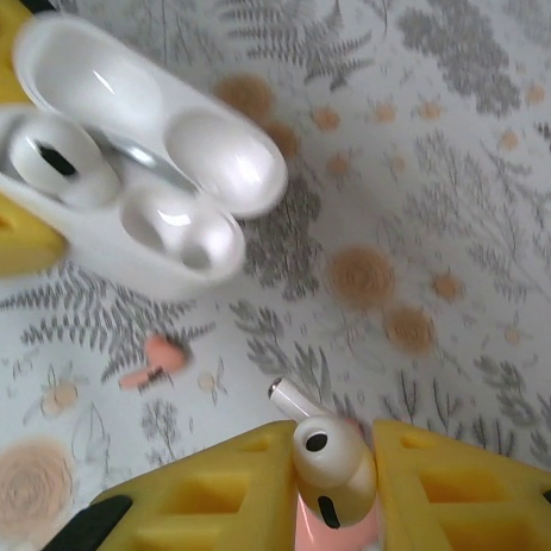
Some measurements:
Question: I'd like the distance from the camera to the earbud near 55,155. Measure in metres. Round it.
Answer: about 0.09 m

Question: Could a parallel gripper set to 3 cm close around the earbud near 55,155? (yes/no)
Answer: yes

